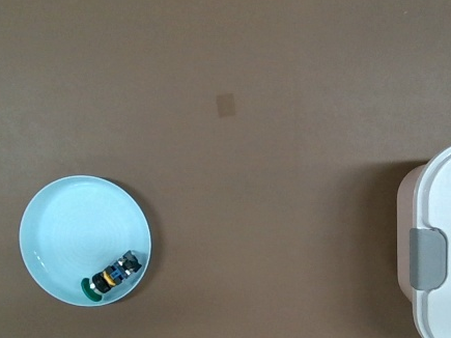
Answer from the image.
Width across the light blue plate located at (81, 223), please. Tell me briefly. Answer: Something like 18 centimeters.
